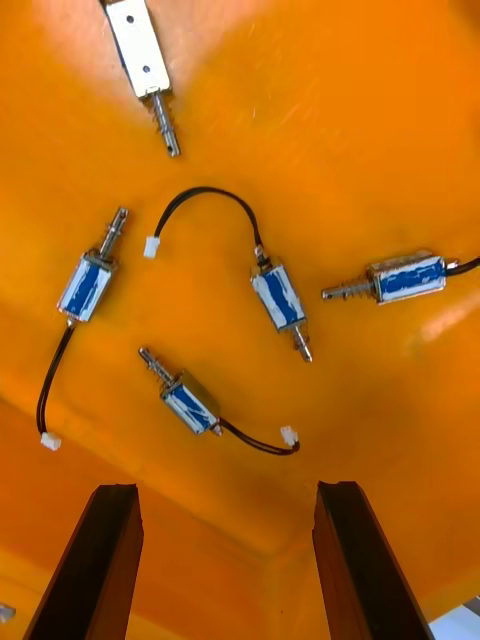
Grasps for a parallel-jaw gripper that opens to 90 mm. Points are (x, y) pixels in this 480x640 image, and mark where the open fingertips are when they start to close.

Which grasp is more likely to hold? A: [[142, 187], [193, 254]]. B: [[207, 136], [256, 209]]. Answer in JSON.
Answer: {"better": "A", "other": "slips"}

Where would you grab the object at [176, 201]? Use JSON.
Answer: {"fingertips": [[132, 193], [202, 242]]}

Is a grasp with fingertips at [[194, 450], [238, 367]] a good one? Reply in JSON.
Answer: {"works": true}

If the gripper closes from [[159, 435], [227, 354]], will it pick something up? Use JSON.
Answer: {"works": true}

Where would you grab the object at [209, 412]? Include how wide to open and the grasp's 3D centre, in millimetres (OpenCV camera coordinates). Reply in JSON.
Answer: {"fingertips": [[188, 431], [229, 388]], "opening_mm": 36, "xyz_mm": [-12, 53, 209]}

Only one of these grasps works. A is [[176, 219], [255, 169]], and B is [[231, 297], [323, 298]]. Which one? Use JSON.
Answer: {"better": "B", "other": "misses"}

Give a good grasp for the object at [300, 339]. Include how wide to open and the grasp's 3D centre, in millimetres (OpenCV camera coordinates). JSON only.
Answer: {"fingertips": [[244, 316], [319, 283]], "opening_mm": 38, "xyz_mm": [24, -5, 184]}

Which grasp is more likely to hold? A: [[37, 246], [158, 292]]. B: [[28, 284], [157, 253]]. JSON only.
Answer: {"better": "A", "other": "blocked"}

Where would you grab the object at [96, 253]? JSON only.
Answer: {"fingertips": [[64, 238], [140, 281]]}

